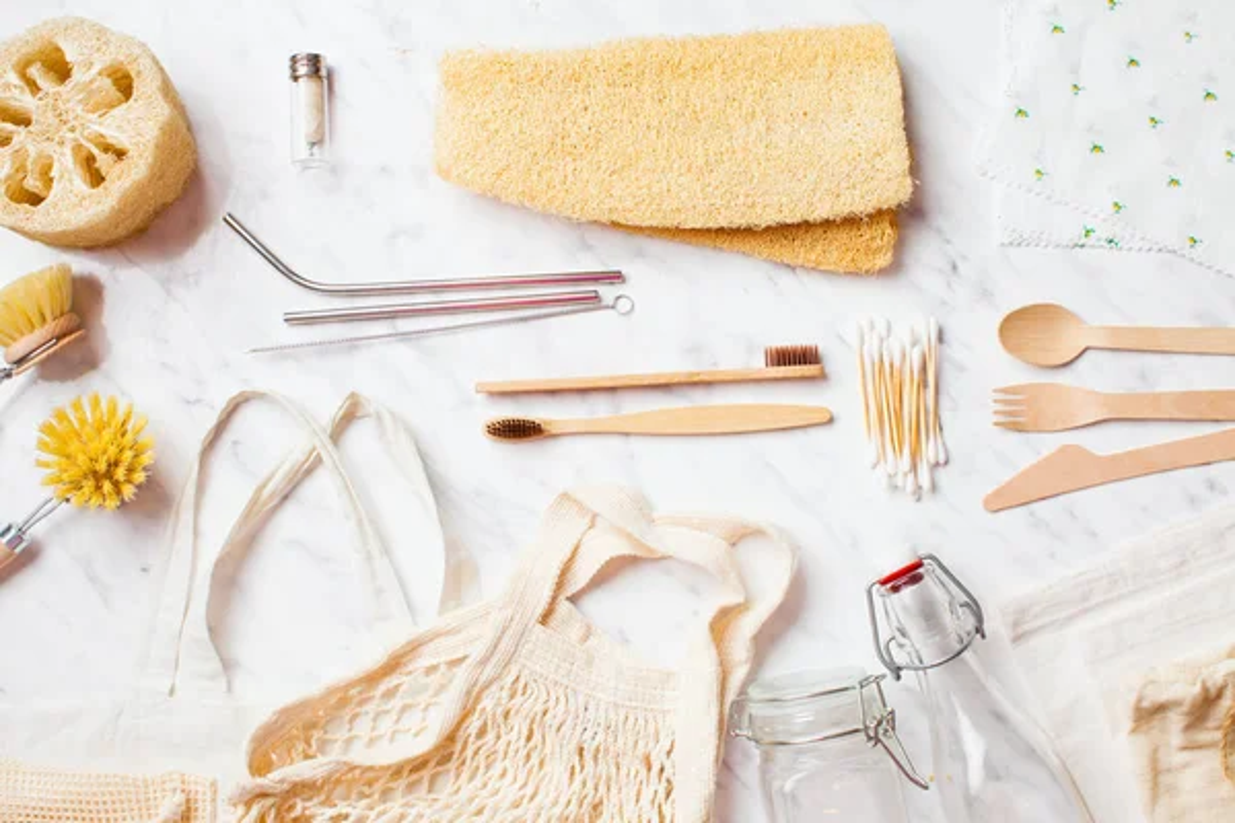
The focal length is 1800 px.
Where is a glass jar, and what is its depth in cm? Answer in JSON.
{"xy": [309, 110], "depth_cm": 97.7}
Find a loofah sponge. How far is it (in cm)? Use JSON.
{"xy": [696, 140], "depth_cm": 96.4}
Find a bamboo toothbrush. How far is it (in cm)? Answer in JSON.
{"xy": [665, 424], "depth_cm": 96.0}
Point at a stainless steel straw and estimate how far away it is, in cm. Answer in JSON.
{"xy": [425, 282], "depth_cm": 97.6}
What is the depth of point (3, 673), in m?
0.965
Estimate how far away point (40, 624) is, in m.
0.969
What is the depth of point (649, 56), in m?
0.969
